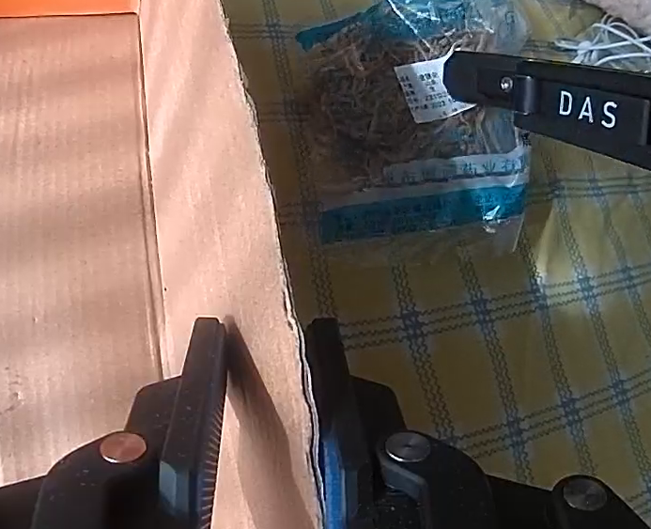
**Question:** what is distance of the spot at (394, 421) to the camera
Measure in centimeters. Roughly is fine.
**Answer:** 9 cm.

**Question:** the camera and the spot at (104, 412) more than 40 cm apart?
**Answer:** Nope.

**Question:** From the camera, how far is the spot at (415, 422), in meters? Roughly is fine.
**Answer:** 0.19 m.

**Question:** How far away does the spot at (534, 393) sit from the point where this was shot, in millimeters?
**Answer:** 203 mm.

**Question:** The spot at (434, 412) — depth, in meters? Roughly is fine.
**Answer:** 0.19 m.

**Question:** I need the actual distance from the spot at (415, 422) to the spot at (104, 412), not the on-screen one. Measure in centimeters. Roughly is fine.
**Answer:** 10 cm.

